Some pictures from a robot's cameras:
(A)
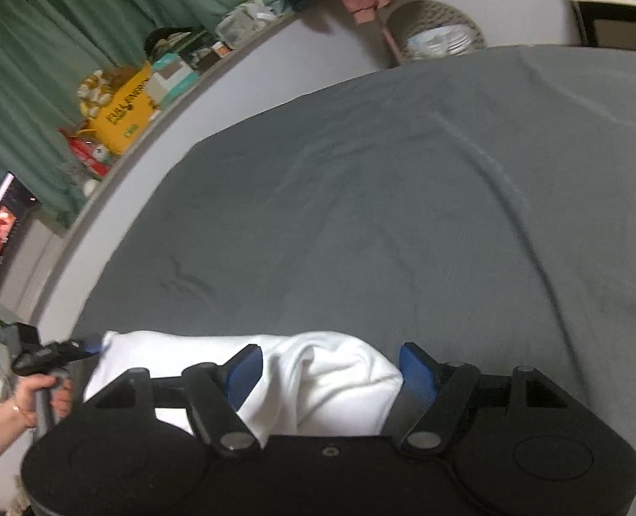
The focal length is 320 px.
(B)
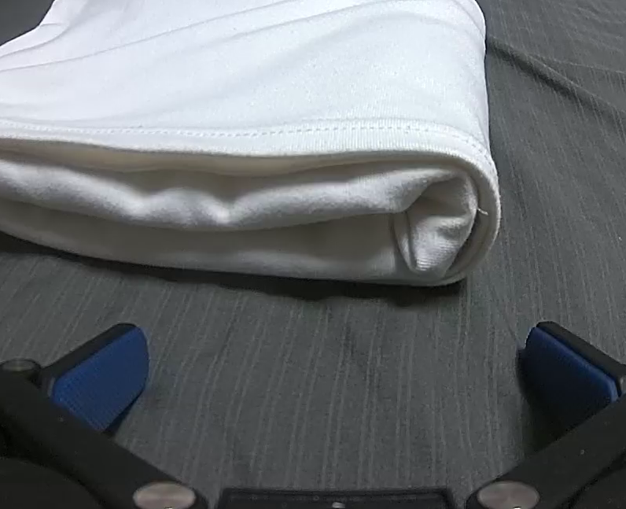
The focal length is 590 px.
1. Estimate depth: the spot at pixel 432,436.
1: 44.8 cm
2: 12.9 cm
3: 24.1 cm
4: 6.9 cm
2
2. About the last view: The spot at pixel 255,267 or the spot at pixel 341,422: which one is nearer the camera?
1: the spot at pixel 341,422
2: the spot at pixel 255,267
1
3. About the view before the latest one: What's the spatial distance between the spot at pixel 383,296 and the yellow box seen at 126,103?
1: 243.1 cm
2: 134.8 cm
2
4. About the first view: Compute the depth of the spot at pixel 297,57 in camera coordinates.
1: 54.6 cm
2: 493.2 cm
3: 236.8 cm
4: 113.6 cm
4
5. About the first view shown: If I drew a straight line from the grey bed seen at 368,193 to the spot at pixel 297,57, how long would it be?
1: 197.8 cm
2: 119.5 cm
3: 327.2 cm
2
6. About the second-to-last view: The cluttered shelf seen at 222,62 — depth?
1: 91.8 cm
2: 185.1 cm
1
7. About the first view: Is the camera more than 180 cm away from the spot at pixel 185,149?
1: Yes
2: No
2
